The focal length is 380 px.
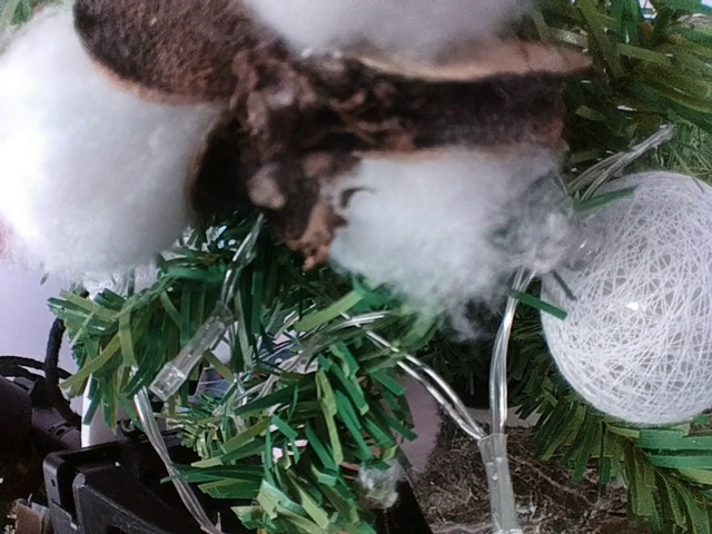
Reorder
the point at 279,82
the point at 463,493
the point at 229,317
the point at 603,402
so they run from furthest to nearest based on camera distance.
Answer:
1. the point at 463,493
2. the point at 229,317
3. the point at 603,402
4. the point at 279,82

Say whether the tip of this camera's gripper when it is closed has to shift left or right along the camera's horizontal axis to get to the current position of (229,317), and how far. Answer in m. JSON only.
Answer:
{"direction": "left", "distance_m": 0.025}

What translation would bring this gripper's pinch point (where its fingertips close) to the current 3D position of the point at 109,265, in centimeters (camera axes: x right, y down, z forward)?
(-3.0, -5.2, -5.2)

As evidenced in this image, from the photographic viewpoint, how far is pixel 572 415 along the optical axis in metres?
0.085

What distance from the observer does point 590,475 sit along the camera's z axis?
149 mm

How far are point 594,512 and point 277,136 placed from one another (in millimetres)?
214

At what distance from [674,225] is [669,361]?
0.81 inches

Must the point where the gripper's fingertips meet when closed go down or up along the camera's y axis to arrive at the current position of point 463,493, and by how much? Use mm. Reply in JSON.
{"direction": "down", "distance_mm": 79}

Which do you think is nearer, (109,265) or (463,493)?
(109,265)

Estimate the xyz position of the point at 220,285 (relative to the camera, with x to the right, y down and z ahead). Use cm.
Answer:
(-2.6, 0.4, 7.7)

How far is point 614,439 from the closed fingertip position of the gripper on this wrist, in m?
0.069

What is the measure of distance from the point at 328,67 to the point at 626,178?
0.173 feet

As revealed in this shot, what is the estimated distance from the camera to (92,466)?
0.121 metres

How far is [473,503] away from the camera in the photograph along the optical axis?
0.180m

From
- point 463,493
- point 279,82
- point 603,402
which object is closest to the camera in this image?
point 279,82

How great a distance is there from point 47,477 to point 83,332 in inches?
4.02

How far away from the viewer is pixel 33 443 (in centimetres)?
14.7

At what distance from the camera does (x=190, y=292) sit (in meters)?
0.073

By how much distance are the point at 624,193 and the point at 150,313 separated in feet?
0.292

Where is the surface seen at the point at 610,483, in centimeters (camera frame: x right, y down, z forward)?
(13.4, 10.9, 13.9)

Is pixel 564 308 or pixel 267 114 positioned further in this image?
pixel 564 308

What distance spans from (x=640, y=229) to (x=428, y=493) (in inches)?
8.22

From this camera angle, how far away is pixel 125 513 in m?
0.056

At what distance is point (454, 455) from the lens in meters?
0.204

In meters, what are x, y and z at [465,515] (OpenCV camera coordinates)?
(0.068, 0.141, 0.177)

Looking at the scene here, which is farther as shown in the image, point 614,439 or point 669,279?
point 614,439

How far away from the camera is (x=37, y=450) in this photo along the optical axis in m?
0.144
